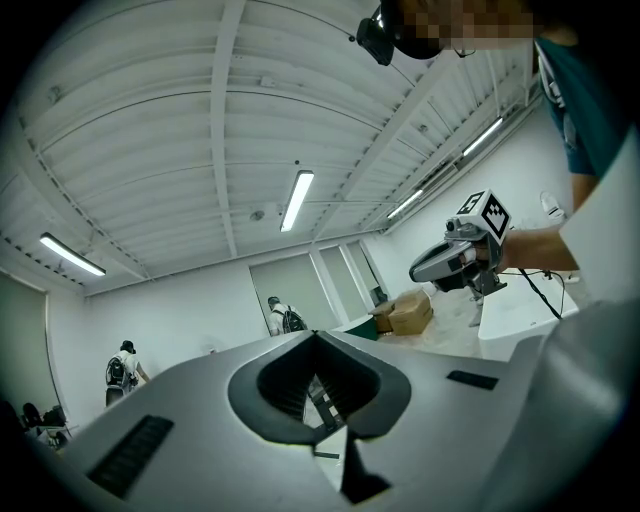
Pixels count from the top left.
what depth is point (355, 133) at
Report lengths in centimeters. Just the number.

158.0

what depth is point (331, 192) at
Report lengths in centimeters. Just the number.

262.2

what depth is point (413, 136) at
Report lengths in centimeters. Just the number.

187.4

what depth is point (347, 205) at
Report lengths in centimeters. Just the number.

324.7

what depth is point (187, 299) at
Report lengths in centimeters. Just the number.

231.3

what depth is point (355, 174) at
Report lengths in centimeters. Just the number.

228.5

